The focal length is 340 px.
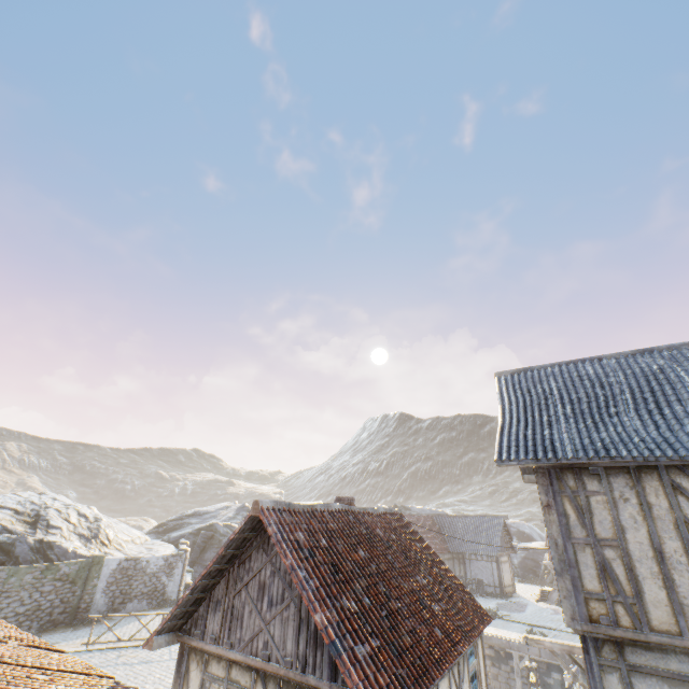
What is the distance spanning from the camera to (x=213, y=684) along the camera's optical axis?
25.0 ft

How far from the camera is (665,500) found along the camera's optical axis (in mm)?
6551

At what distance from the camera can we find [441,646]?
774 cm

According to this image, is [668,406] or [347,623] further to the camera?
[668,406]

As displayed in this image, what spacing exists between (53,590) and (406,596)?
20.9 meters

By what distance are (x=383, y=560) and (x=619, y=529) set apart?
18.0 ft

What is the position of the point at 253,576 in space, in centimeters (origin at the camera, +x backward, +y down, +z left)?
(-782, 527, 207)

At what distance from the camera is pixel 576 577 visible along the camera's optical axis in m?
6.76

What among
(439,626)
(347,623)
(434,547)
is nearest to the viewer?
(347,623)

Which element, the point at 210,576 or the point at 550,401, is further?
the point at 550,401

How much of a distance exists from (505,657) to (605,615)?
1701cm

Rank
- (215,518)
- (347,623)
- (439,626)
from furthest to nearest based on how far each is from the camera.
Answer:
(215,518)
(439,626)
(347,623)

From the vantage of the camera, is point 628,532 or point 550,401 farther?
point 550,401

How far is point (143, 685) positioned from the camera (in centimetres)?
1258

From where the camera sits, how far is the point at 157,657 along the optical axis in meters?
15.0

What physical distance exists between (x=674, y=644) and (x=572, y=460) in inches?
121

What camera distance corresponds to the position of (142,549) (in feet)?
96.4

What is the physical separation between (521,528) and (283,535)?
178 feet

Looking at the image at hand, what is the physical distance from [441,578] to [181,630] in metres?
7.44

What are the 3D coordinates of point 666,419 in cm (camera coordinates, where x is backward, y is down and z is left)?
(-728, 158, -681)

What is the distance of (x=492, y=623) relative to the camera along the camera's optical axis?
70.0 ft

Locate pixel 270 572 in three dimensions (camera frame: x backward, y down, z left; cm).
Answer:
(-767, 507, 164)

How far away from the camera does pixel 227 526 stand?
35.4m
